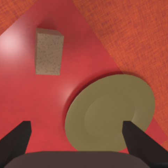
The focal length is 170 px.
How much extra distance from the camera does the plate located at (x=108, y=112) have compared with the box located at (x=48, y=51) (cm)? Digits only.
Answer:
18.5
How far away from the viewer does the spot at pixel (x=33, y=64) sit (cm)? Digits only.
Answer:
33.8
Looking at this photo, what's the depth of the spot at pixel (x=105, y=87) (cm)? Digits only.
Answer:
40.0
How far back from the lens is the spot at pixel (x=136, y=55) (cm)? Digits only.
Answer:
40.3
Is the distance from the camera to the spot at pixel (x=60, y=22) greater than the distance to the spot at pixel (x=78, y=89)?
Answer:
No.
The spot at pixel (x=5, y=14) or the spot at pixel (x=61, y=118), farther from camera?
Answer:
spot at pixel (x=61, y=118)
